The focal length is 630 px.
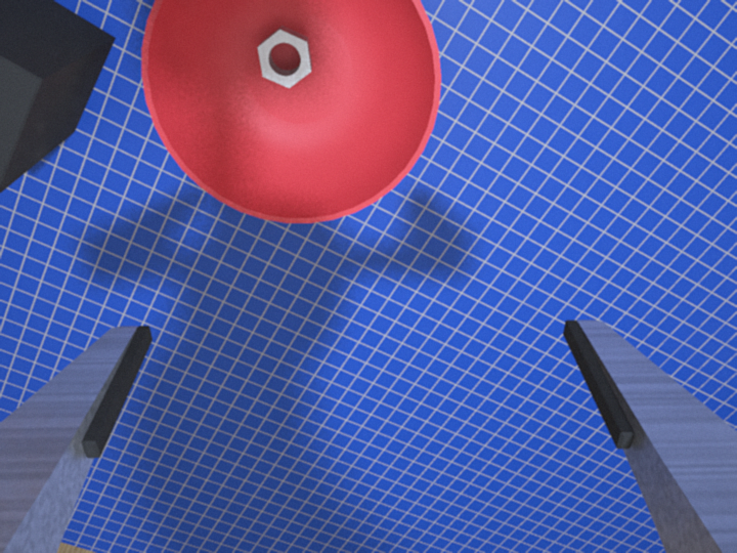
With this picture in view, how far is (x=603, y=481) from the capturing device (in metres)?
0.521

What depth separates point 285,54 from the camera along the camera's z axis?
338mm

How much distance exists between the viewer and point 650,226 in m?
0.402

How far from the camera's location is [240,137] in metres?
0.352

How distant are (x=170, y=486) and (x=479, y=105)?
0.381 meters

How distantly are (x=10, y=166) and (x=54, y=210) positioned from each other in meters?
0.115

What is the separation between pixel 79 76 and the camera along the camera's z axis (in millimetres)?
304

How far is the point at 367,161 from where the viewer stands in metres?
0.350

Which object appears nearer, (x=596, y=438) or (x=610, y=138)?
(x=610, y=138)

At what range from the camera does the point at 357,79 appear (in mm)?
345

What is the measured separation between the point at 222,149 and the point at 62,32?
0.093m

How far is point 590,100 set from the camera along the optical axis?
1.178 ft

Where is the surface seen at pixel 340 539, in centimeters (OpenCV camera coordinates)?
(-2.5, 23.0, 54.9)

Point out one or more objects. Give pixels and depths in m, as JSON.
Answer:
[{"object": "nut", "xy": [273, 69], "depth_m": 0.331}, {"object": "bowl", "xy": [305, 125], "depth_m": 0.357}]

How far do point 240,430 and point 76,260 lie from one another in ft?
0.573

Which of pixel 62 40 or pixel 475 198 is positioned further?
pixel 475 198

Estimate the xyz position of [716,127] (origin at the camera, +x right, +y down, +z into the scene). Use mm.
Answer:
(205, -88, 369)

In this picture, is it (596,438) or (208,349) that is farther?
(596,438)
